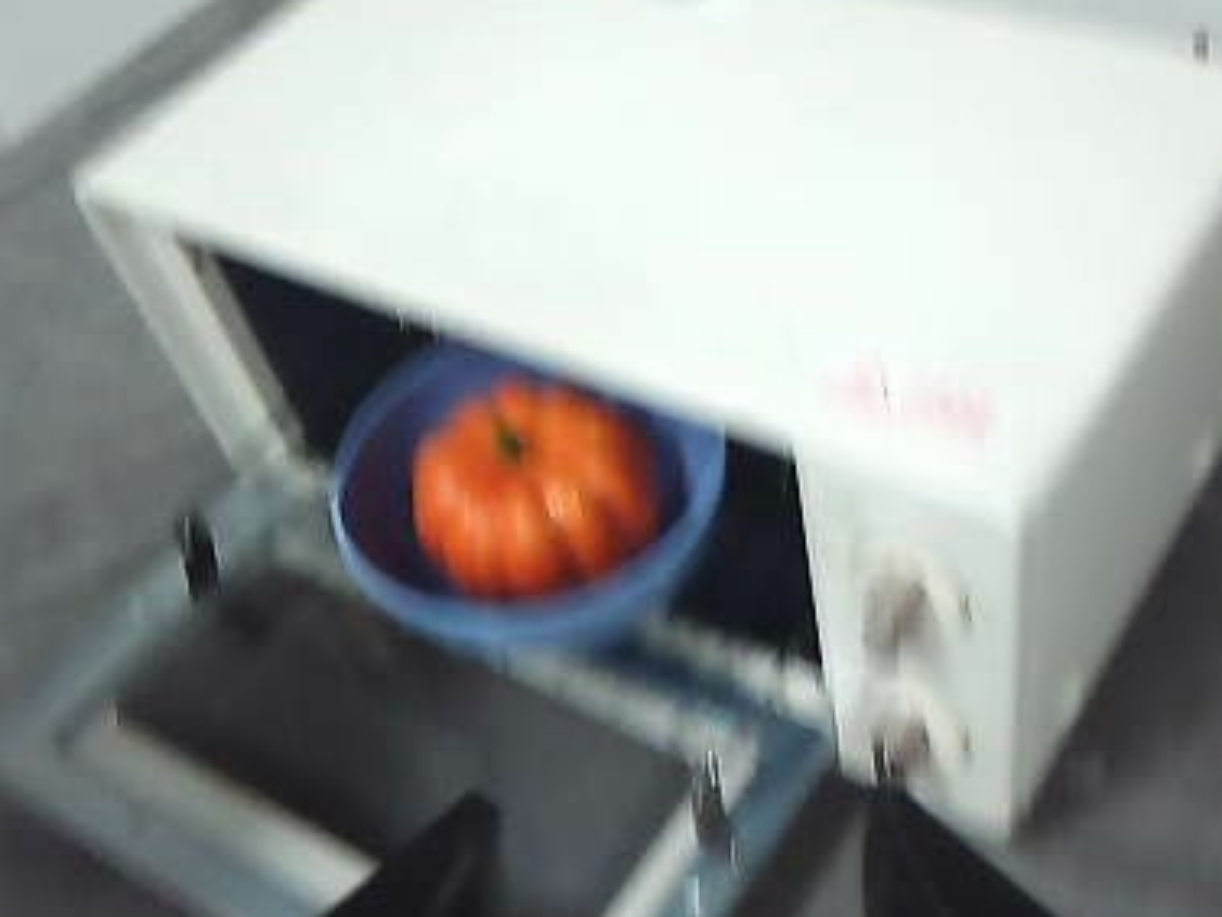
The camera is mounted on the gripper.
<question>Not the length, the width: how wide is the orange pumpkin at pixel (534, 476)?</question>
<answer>0.080 m</answer>
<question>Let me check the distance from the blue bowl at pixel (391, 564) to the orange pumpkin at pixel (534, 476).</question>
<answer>0.059 m</answer>
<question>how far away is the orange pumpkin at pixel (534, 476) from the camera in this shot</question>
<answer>0.472 m</answer>
